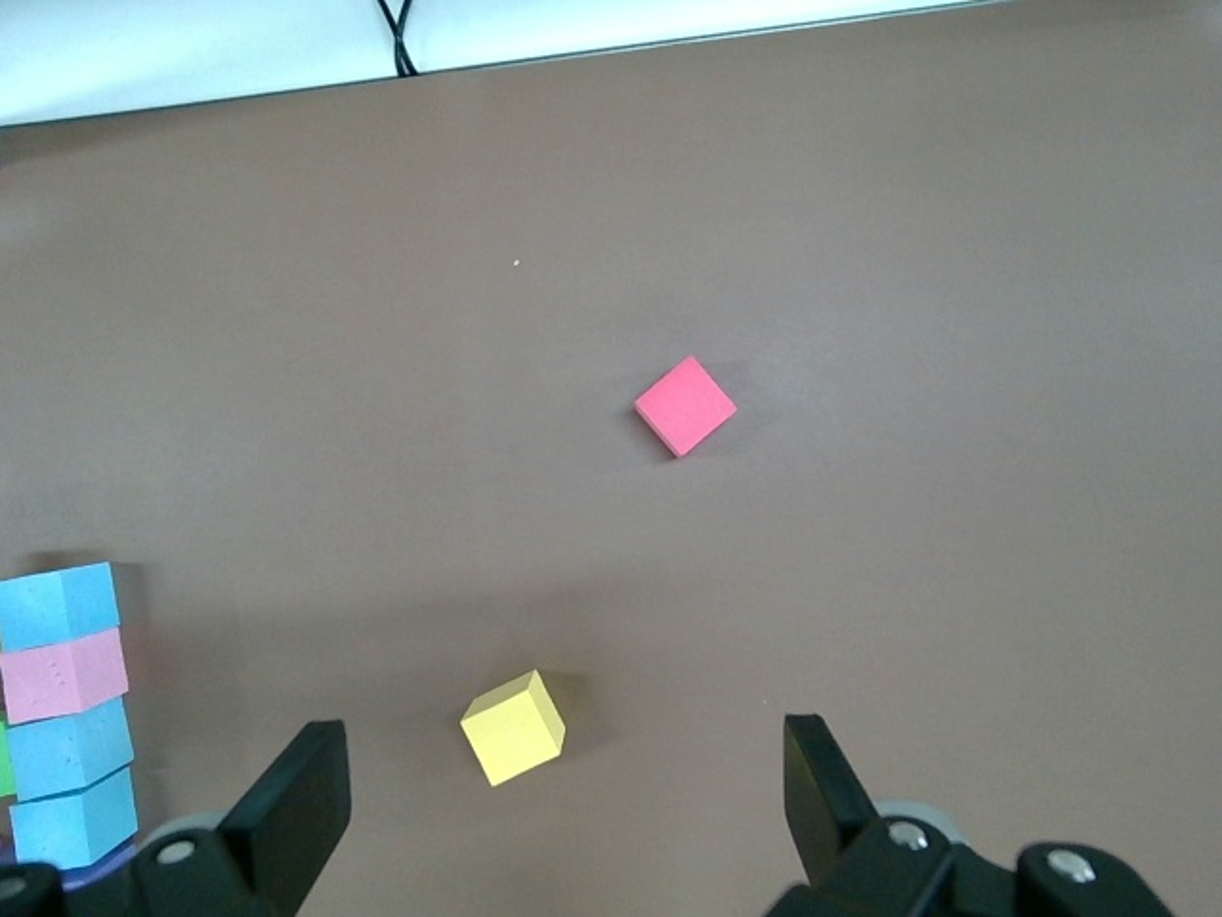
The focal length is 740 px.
1. Once the picture is given a quarter turn to the right, is the blue block located at [58, 606] positioned higher or lower than the yellow cube located at [510, 725]?
Higher.
2. A vertical partition drawn in the image halfway between the pink block located at [58, 679] and the yellow cube located at [510, 725] splits the picture in two. Which part holds the pink block located at [58, 679]: left or right?
Left.
3. Moving the blue block located at [58, 606] the least distance sideways to touch a side border, which border, right or left, would it touch?
Left.
